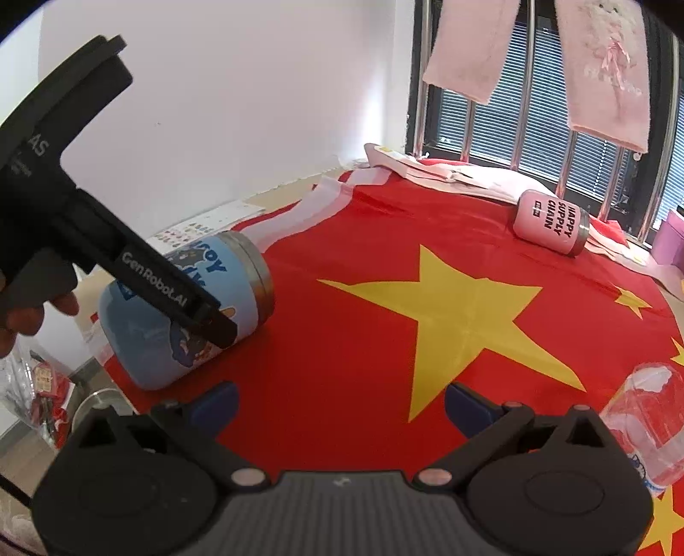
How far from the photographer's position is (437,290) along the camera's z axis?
309mm

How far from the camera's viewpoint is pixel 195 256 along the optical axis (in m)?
0.18

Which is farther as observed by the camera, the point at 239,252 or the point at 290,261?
the point at 290,261

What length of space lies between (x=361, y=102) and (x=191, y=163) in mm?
519

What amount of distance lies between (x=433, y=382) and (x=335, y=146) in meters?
0.65

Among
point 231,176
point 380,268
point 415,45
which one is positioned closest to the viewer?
point 380,268

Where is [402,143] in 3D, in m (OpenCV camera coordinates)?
(0.180, -0.516, 0.876)

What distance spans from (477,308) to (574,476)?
25.9cm

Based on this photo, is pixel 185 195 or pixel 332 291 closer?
pixel 332 291

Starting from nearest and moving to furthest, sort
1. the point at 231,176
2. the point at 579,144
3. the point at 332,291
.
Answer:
the point at 332,291
the point at 231,176
the point at 579,144

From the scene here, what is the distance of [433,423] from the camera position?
0.614ft

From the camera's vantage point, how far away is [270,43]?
39.5cm

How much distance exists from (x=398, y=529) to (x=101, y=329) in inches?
12.42

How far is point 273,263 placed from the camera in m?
0.34

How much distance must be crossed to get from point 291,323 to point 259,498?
0.21 metres

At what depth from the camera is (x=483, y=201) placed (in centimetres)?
48.7

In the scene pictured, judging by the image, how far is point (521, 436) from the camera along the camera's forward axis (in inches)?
2.86

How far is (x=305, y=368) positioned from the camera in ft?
0.73

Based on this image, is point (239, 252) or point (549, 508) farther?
point (239, 252)

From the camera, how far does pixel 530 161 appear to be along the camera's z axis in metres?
0.66

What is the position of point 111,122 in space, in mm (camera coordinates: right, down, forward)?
(-288, -231, 259)

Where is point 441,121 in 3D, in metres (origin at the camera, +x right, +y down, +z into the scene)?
(0.286, -0.554, 0.785)

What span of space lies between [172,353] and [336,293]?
0.543 feet
